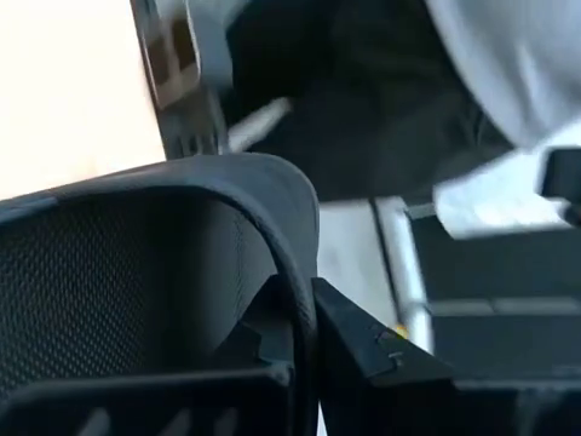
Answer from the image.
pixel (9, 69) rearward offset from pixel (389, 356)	12 cm
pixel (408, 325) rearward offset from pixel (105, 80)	211 cm
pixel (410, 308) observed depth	230 cm
